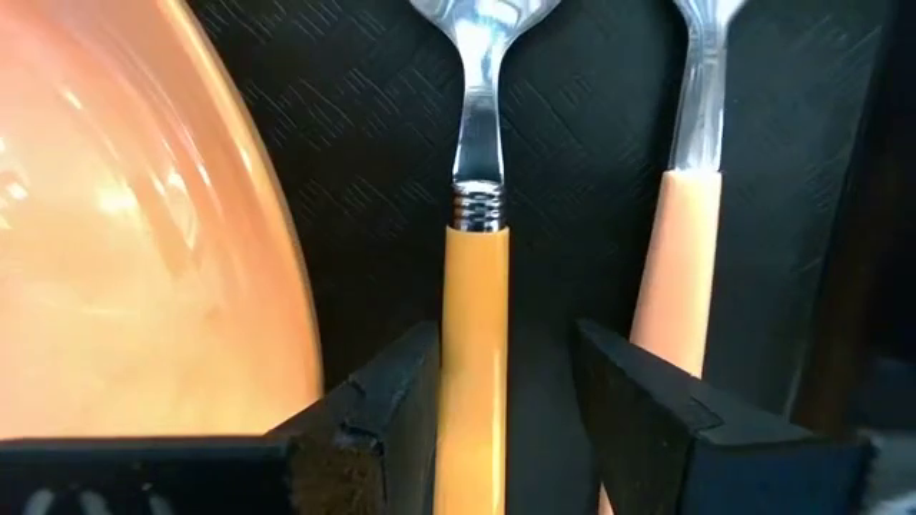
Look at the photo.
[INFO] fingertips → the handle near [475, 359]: 1.1 centimeters
